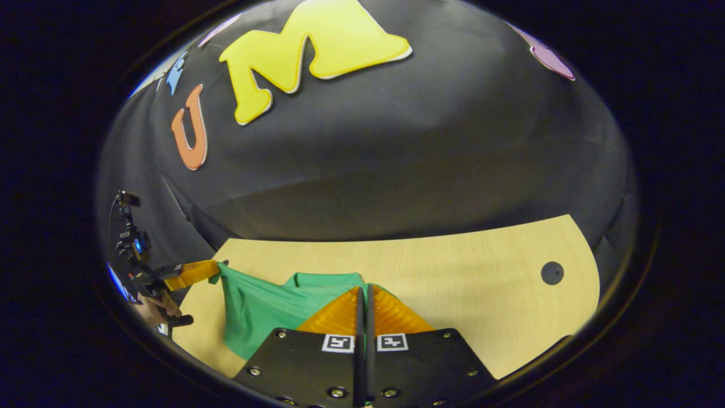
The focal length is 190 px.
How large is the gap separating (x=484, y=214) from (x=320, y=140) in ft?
1.071

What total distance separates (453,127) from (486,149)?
6.4 centimetres

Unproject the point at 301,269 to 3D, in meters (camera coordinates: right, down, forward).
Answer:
(-0.136, 0.151, 0.367)

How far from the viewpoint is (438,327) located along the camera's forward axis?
18.1cm

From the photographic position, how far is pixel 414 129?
218 millimetres

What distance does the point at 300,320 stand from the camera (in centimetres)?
23.9

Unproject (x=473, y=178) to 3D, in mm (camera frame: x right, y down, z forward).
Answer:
(176, -55, 245)

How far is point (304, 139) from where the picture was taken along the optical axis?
26.7 centimetres

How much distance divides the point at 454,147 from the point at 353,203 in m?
0.209

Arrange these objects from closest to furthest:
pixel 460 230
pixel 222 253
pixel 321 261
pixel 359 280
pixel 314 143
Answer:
pixel 314 143
pixel 359 280
pixel 460 230
pixel 321 261
pixel 222 253

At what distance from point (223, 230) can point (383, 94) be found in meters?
0.779

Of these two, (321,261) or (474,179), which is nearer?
(474,179)

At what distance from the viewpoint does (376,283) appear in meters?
0.286

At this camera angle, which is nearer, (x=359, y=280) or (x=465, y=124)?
(x=465, y=124)

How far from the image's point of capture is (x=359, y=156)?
26.7 centimetres

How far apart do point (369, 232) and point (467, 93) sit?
0.345 metres

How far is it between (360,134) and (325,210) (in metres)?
0.192

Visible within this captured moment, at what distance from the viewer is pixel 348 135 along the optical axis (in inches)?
9.72

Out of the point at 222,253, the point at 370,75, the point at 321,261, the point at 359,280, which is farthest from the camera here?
the point at 222,253

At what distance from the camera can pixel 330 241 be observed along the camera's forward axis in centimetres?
44.3

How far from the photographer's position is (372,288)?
0.128 meters

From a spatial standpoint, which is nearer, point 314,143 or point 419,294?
point 419,294

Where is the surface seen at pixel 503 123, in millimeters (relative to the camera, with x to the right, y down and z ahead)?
(199, -137, 169)
